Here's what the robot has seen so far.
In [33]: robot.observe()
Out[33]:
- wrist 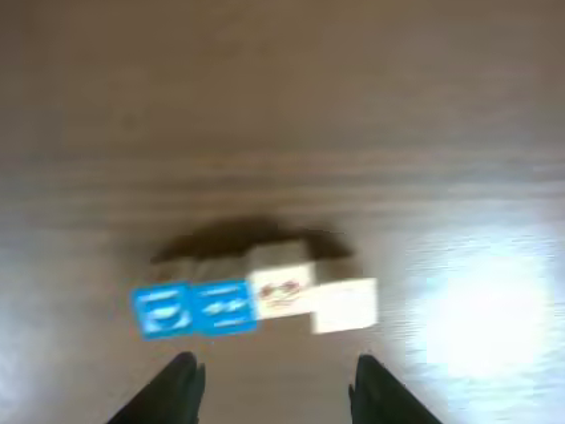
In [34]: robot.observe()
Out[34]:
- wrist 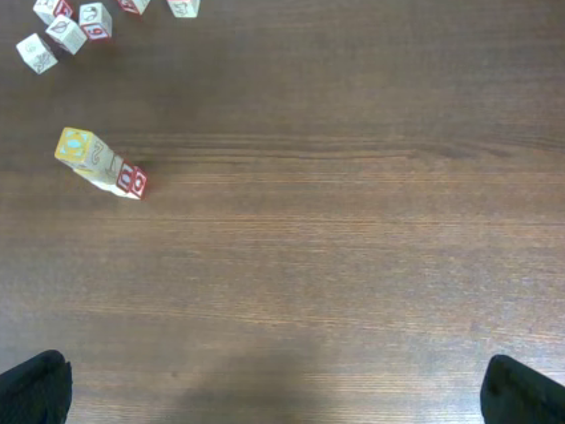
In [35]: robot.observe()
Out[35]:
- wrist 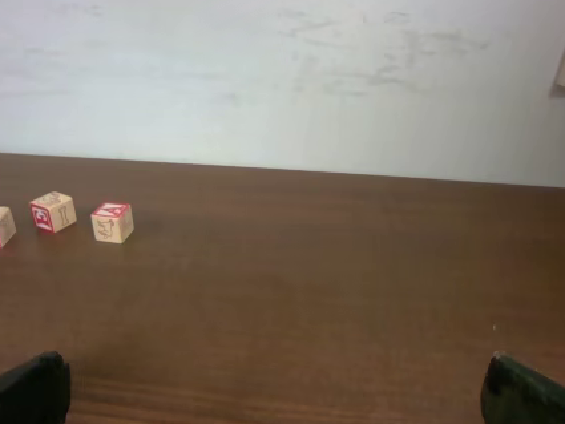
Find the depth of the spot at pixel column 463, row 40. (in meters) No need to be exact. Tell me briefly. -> 0.54 metres or so.
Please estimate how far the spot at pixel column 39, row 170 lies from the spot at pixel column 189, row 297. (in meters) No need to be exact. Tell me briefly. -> About 0.36 metres, straight-line.
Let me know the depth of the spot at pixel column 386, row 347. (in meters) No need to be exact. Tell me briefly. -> Around 0.34 metres.
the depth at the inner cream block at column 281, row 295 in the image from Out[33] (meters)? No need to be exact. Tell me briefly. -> Maybe 0.22 metres.
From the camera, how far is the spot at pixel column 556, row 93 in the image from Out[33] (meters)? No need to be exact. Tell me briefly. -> It's about 0.22 metres away.
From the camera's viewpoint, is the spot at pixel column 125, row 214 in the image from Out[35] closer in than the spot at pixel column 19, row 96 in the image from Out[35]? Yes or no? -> yes
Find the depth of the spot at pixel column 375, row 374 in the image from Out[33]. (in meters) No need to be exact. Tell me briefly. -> About 0.08 metres from the camera.
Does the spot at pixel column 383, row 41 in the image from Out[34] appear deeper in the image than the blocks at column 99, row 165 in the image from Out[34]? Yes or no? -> yes
